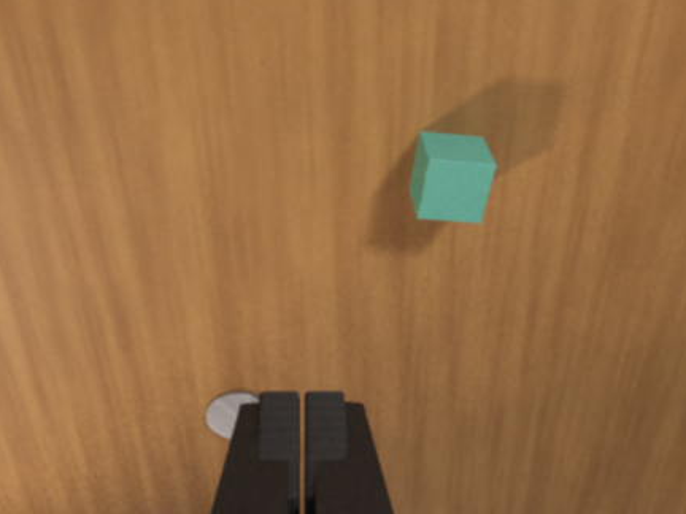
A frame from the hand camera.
Input: From this vantage point, how far off is the coin located at (226,411)? (in centimeters)
Output: 28.8 cm from the camera.
Input: Along the viewing direction, how far away is the cube located at (451,176)? (in centimeters)
Output: I'd estimate 21.6 cm.
Input: Estimate depth: pixel (177,127). (in centimeters)
Output: I'd say 22.4 cm.
Input: Guess how far pixel (143,386) is from the lens. (in centimeters)
Output: Maybe 28.1 cm.
Input: distance the cube located at (451,176) and the coin located at (226,411)
(in centimeters)
Output: I'd say 13.5 cm.
Input: Figure out whether pixel (169,76) or pixel (508,219) is nearer the camera.
Output: Should be pixel (169,76).
